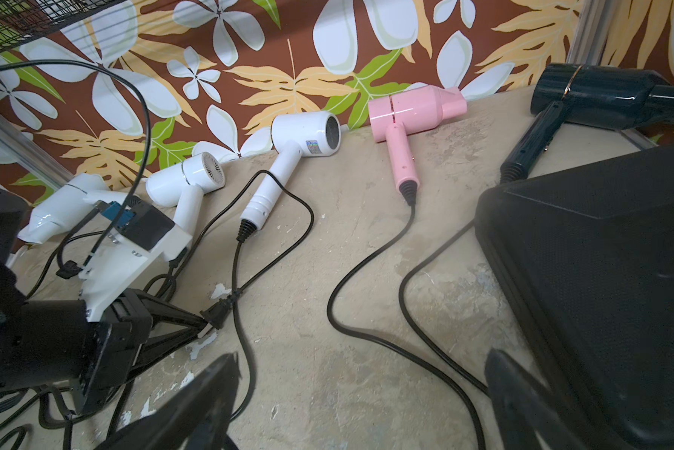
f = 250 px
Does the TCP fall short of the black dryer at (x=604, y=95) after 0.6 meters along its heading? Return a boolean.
false
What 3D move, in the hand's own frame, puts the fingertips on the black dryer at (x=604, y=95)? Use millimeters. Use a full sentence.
It's 299 millimeters to the right, 79 millimeters up and 287 millimeters forward in the gripper's frame.
